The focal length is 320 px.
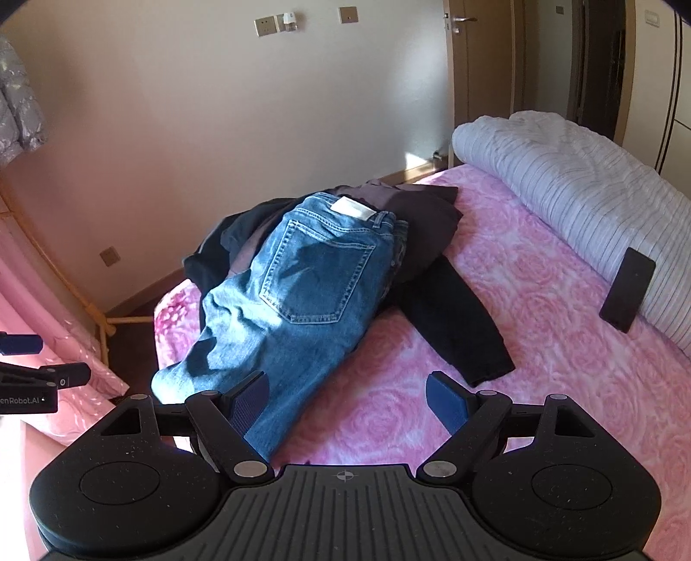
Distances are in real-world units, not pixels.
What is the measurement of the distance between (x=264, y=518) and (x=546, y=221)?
634 mm

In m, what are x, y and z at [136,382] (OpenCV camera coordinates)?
(-0.754, 0.337, 0.991)

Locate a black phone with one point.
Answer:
[628,289]

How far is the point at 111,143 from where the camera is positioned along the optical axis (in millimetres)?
773

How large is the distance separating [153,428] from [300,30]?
3.742ft

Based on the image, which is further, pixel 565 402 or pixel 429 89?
pixel 429 89

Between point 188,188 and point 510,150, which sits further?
point 188,188

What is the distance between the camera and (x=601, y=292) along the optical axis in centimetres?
42.2

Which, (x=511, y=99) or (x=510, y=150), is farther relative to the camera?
(x=511, y=99)

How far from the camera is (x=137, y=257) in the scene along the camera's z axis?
110.0 cm

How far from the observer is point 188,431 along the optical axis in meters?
0.079

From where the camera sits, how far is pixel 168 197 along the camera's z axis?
1021mm

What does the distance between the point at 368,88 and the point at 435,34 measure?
378mm

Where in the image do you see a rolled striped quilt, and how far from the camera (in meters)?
(574, 194), 0.435 meters

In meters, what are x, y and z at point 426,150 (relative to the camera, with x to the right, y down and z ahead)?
(0.372, -0.600, 1.243)

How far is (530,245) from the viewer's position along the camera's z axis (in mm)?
511

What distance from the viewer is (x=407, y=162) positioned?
1251mm

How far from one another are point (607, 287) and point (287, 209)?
1.954 feet

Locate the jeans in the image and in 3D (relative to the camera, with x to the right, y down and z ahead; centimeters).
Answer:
[284,302], at (-7.4, 1.4, 43.4)

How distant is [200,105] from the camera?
841mm
